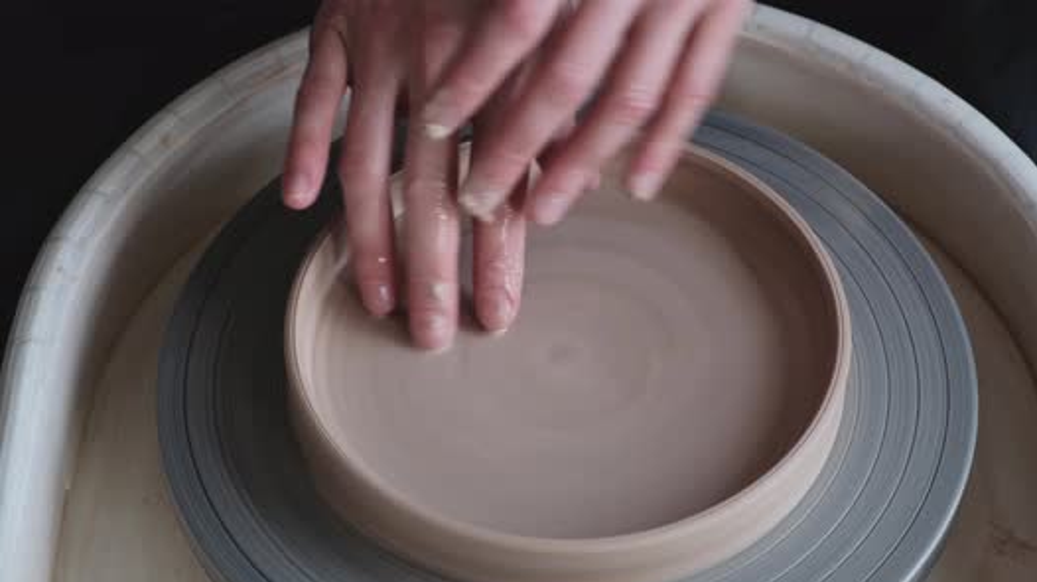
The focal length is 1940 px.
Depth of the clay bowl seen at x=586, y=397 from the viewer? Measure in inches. 27.7 in
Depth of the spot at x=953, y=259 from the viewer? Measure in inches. 31.7 in
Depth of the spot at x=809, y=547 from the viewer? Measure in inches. 26.4 in
